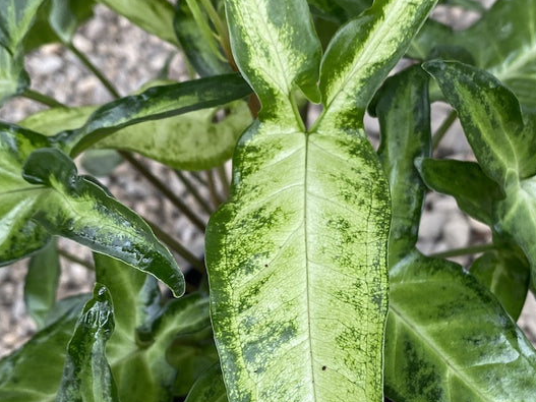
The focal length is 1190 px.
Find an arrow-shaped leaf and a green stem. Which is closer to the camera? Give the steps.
Arrow-shaped leaf: pixel (316, 281), depth ≈ 25.8 cm
Green stem: pixel (164, 189), depth ≈ 39.3 cm
Depths: 25.8 < 39.3
Closer: arrow-shaped leaf
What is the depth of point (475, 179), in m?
0.31
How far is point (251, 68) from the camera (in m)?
0.28
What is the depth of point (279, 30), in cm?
28.1
